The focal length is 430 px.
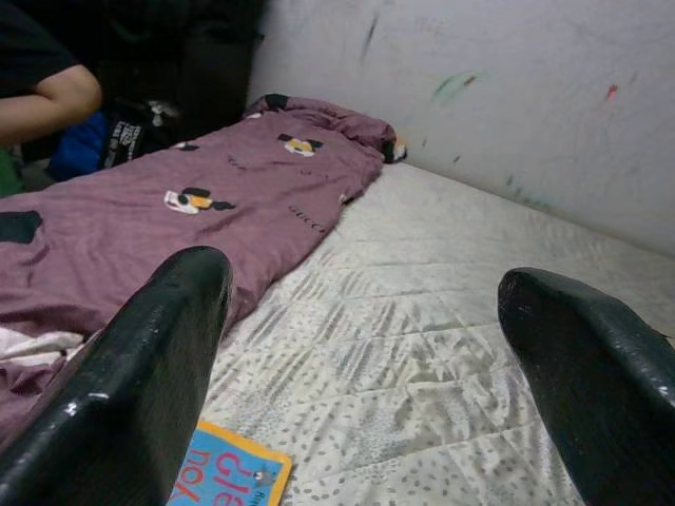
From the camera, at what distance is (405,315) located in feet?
2.340

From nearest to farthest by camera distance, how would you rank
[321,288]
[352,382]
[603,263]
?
[352,382] < [321,288] < [603,263]

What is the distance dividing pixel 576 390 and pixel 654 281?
126.9cm

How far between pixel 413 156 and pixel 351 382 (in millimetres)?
1019

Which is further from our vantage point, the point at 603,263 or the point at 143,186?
the point at 603,263

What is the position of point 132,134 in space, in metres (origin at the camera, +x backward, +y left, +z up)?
(-1.300, 0.628, 0.361)

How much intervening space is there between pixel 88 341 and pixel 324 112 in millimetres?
1085

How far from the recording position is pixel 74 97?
103.9 cm

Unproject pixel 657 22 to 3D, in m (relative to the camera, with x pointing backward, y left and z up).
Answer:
(-1.085, -0.816, 0.587)

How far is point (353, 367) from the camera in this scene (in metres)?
0.589

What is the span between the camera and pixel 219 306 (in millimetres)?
95

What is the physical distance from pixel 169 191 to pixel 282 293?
0.342 meters

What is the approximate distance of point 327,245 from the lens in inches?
33.44

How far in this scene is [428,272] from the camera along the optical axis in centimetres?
85.1

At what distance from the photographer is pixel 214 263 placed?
94 millimetres

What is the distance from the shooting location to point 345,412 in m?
0.522

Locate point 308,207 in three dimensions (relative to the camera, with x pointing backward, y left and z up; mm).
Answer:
(-918, 64, 97)

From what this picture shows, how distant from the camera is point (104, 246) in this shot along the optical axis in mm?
655

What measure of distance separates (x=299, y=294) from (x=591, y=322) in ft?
2.099

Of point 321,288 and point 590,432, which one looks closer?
point 590,432

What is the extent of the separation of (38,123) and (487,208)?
3.878ft

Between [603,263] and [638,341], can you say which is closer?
[638,341]

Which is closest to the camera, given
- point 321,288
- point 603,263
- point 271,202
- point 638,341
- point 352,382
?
point 638,341
